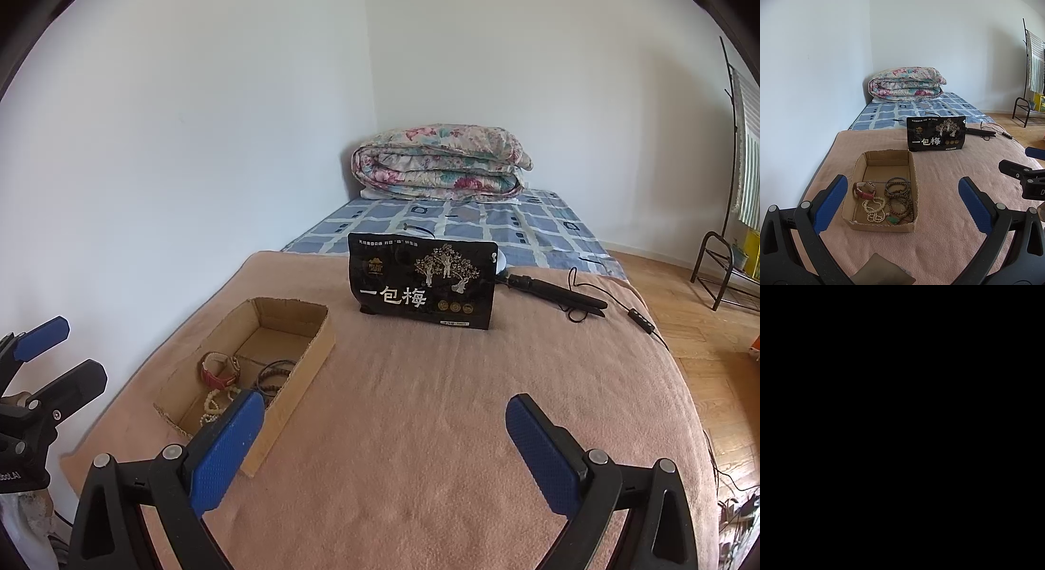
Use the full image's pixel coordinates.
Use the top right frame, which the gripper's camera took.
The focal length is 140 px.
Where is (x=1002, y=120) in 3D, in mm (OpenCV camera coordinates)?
(1458, -301, 1557)

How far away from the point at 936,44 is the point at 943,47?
0.297ft

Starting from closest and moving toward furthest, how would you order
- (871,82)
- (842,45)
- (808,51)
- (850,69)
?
(808,51), (842,45), (850,69), (871,82)

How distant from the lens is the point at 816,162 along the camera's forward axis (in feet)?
1.548

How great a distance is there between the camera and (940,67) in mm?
1505

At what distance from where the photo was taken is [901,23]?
1.192 metres

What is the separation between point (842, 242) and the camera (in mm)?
240

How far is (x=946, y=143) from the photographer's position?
524mm

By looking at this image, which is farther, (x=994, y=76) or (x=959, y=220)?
(x=994, y=76)

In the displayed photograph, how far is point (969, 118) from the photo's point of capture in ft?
2.759

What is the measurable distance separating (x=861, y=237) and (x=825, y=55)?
2.407 feet

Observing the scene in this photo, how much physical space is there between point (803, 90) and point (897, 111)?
716 mm

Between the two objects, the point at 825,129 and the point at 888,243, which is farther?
the point at 825,129

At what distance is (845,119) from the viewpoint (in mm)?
790

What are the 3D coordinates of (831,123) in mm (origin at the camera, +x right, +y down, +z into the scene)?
(-358, -96, 612)

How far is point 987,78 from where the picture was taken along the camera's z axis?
1546mm

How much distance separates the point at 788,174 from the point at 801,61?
0.392 m
